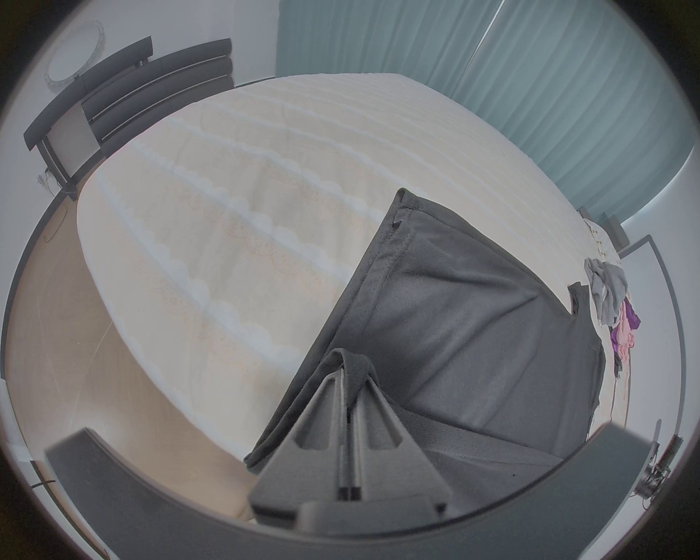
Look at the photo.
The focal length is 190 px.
what depth is the surface at (412, 244) at
6.8 inches

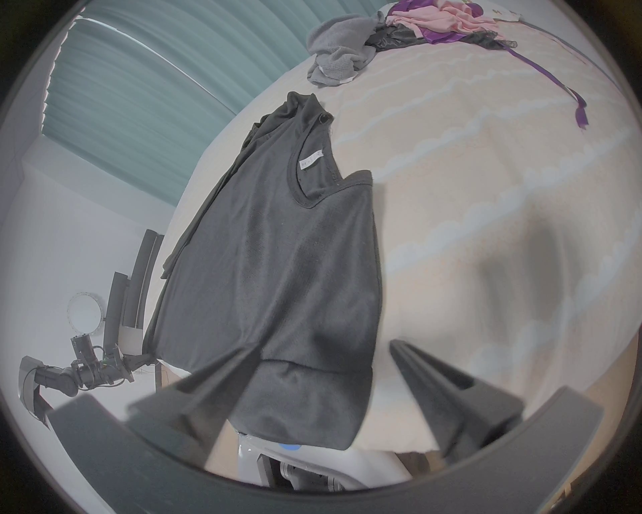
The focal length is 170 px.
what depth is the surface at (388, 330) at
3.8 inches

